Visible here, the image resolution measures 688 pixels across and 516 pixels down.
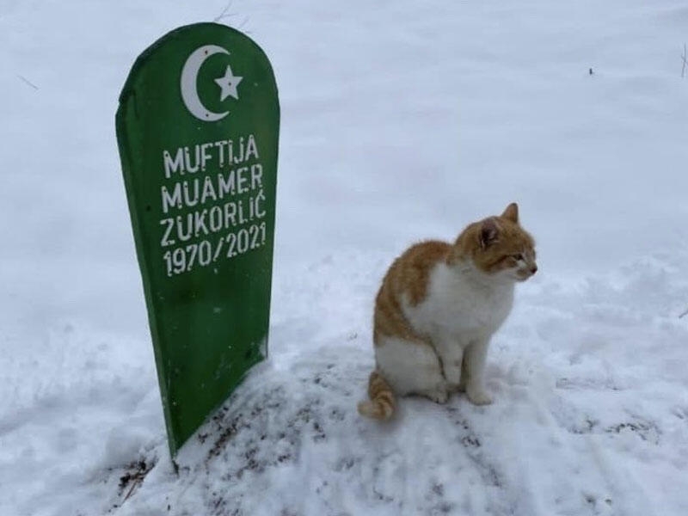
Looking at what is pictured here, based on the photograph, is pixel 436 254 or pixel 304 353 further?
pixel 304 353

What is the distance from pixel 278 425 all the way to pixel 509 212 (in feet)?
3.89

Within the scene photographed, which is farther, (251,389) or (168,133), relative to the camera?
(251,389)

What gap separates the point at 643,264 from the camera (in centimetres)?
393

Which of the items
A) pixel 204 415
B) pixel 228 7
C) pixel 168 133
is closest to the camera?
pixel 168 133

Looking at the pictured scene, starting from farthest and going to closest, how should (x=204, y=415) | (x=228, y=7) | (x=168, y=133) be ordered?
(x=228, y=7) → (x=204, y=415) → (x=168, y=133)

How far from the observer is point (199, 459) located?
2814 mm

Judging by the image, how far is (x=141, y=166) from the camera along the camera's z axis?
7.70 ft

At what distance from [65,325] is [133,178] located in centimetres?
166

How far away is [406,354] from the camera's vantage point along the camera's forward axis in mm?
2650

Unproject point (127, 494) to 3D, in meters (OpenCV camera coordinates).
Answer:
(-0.83, 0.91, 2.83)

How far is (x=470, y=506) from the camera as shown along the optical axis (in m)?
2.34

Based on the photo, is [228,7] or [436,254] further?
[228,7]

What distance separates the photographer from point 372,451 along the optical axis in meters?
2.59

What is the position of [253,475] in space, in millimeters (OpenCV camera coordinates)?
(-329, 788, 2664)

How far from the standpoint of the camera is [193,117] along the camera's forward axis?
247 cm

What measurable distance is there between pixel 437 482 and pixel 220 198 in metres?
1.25

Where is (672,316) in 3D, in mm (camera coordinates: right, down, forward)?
(1545, 273, 3455)

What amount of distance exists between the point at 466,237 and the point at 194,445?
1.33 m

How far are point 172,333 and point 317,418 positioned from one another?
25.2 inches

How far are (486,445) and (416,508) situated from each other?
0.34m

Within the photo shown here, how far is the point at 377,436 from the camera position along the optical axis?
263 centimetres

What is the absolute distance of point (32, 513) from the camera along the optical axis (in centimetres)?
279
